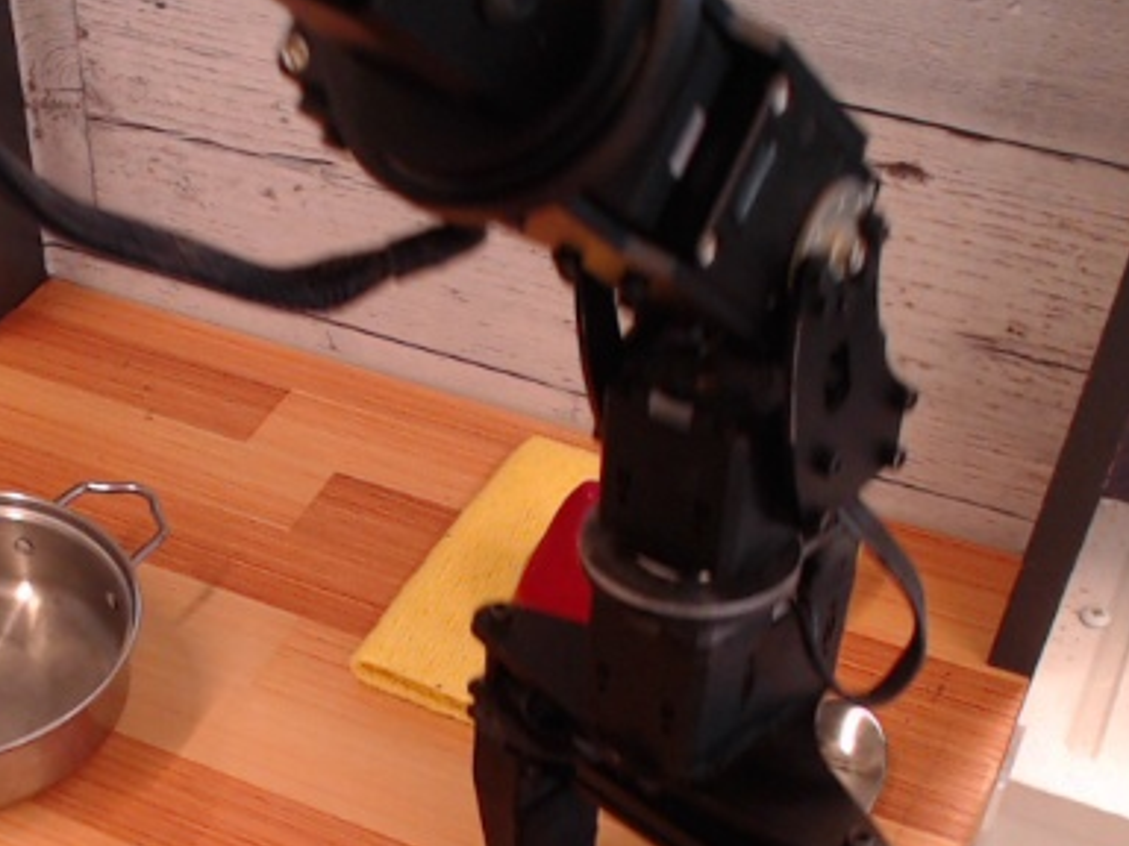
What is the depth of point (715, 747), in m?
0.340
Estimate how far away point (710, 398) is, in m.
0.297
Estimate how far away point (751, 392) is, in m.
0.298
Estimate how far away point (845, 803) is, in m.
0.334
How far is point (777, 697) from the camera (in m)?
0.347
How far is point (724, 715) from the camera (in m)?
0.336
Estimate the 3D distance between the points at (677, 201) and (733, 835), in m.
0.145
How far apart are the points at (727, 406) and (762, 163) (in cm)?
5.2
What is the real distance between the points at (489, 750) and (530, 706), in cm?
1.3
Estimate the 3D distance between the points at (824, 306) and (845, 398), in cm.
2.8
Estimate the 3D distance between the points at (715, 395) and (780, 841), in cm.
8.6
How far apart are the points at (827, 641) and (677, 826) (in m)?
0.047
